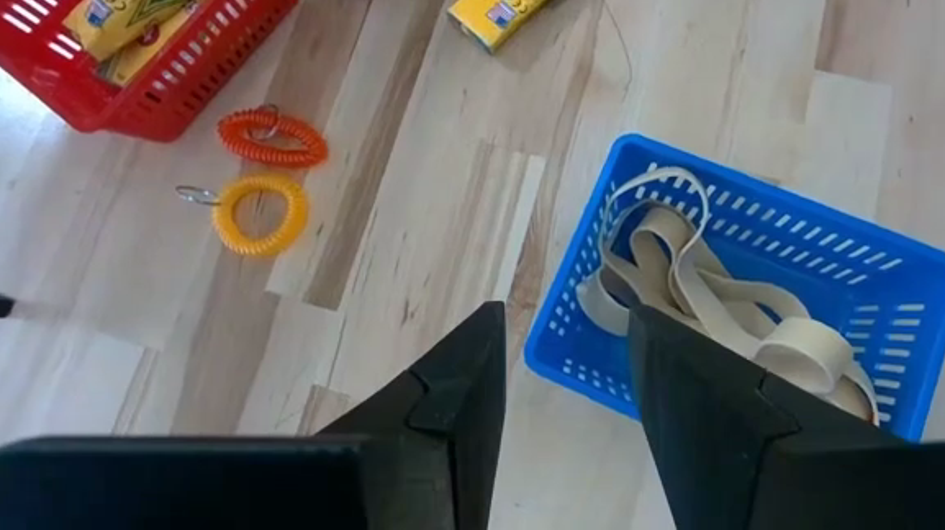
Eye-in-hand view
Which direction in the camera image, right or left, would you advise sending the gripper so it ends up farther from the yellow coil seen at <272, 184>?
Right.

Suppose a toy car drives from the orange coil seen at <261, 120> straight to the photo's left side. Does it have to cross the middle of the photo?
No.

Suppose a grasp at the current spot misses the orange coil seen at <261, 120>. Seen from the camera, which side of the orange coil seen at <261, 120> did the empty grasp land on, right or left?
Right.

